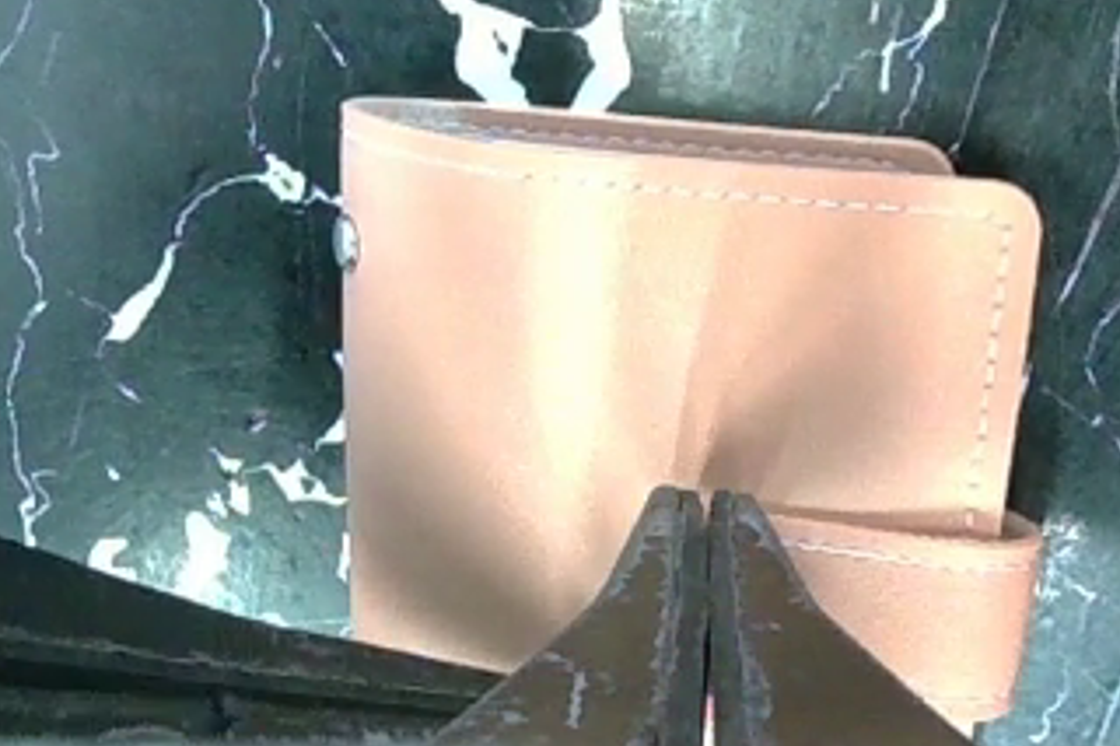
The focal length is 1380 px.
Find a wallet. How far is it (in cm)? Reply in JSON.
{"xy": [663, 323], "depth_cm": 15.1}
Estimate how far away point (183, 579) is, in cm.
20.2
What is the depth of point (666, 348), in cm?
15.2
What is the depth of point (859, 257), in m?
0.146
